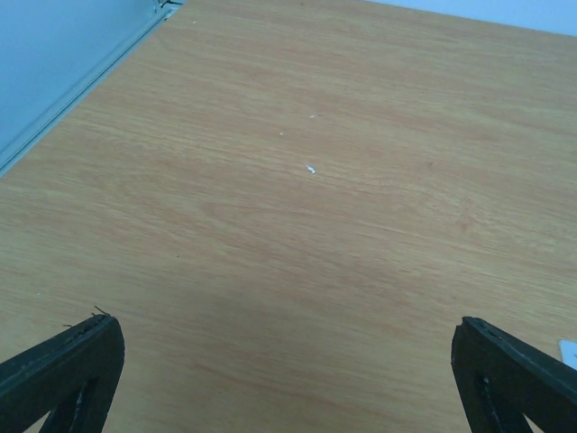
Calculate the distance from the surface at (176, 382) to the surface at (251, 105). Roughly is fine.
Around 22 centimetres, point to point.
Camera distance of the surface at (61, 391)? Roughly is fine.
Roughly 7 centimetres from the viewpoint.
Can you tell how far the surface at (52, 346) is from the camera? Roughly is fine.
Roughly 7 centimetres from the viewpoint.
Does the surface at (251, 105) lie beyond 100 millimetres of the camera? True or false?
True
